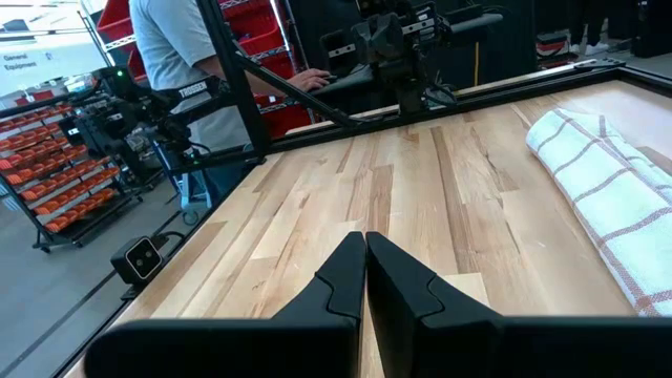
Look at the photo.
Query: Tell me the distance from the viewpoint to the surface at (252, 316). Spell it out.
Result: three hundred thirty-six millimetres
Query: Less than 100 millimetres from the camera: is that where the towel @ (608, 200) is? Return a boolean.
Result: false
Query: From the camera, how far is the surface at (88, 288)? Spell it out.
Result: two thousand two hundred forty-five millimetres
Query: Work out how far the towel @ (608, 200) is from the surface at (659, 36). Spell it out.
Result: four thousand one hundred twenty-eight millimetres
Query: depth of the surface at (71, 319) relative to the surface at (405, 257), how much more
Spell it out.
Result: one thousand eight hundred eighty-four millimetres
